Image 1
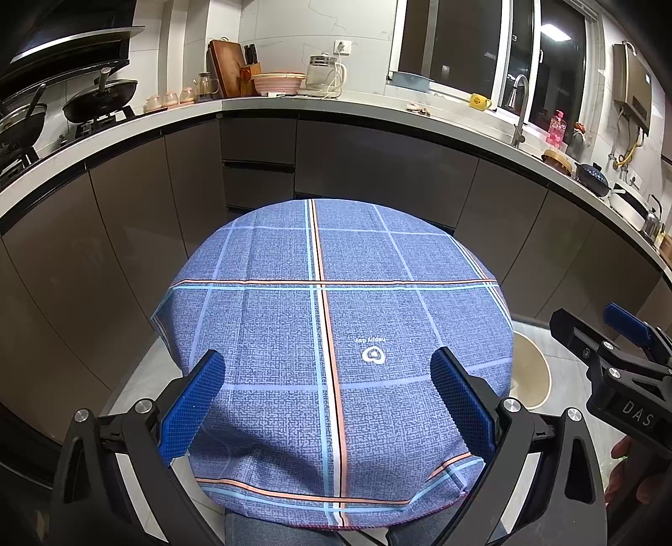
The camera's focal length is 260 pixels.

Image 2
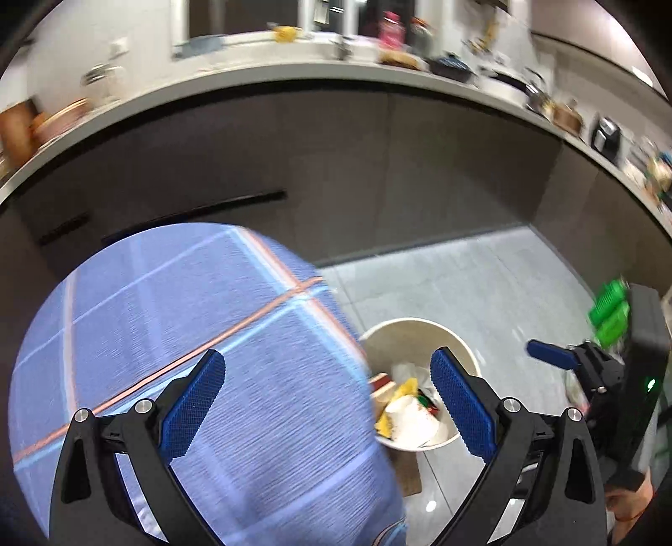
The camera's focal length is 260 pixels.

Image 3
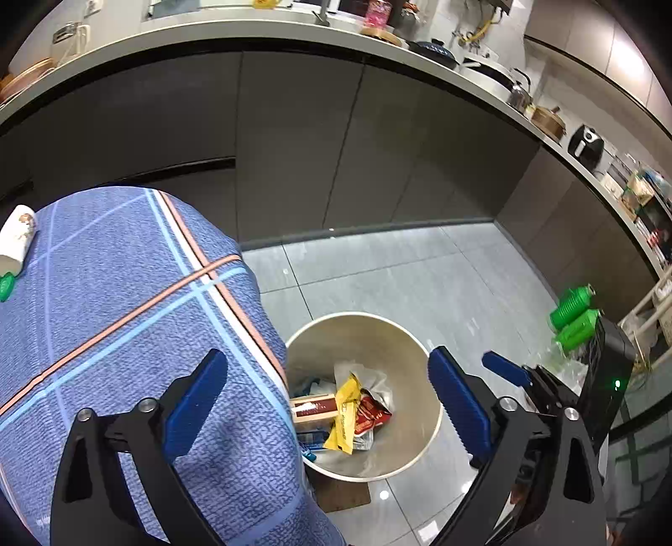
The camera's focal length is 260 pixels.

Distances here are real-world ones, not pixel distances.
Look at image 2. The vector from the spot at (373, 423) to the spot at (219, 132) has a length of twenty-eight inches.
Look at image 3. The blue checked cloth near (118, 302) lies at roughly six inches from the camera.
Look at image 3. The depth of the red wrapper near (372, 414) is fourteen inches.
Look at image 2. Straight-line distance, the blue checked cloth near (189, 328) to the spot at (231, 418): four inches.
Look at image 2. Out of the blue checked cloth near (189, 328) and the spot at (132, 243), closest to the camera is the blue checked cloth near (189, 328).
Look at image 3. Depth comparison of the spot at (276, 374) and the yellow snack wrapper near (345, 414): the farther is the yellow snack wrapper near (345, 414).
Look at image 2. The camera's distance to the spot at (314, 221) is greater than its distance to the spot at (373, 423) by twenty-eight inches.
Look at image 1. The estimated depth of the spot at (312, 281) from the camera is fifteen inches.
